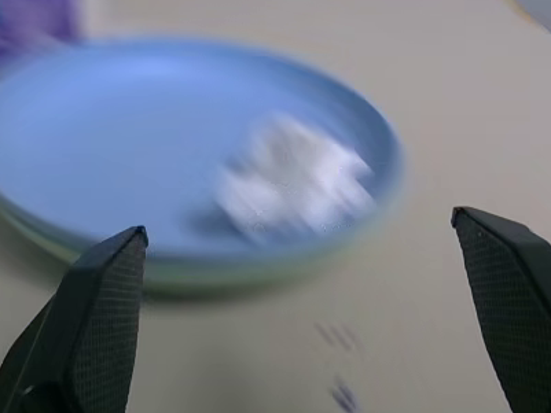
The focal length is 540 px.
Please give distance of pixel (121, 19) from pixel (260, 73). [centimeters] Answer: Roughly 14.7 cm
Please give distance of pixel (276, 308) from pixel (0, 309). [centimeters] Answer: Roughly 10.5 cm
Depth order question: does pixel (0, 309) come after pixel (260, 73) going away from the camera? Answer: No
distance camera pixel (213, 354)
[centimeters] Answer: Roughly 19.8 cm
